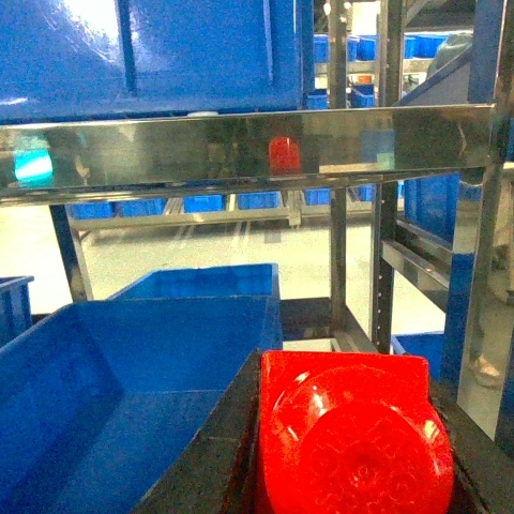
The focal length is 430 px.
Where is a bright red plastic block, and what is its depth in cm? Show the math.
Position in the image: (353, 438)
Edges: (260, 432), (446, 432)
Size in the image = 446 - 260 = 186 px
Real size ≈ 2.9 cm
Distance from the camera = focal length × real size / size in the image = 430 × 2.9 / 186 = 6.7 cm
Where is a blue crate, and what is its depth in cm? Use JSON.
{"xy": [75, 417], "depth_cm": 64.5}
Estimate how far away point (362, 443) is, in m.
0.066
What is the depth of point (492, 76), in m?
0.264
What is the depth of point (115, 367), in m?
0.694
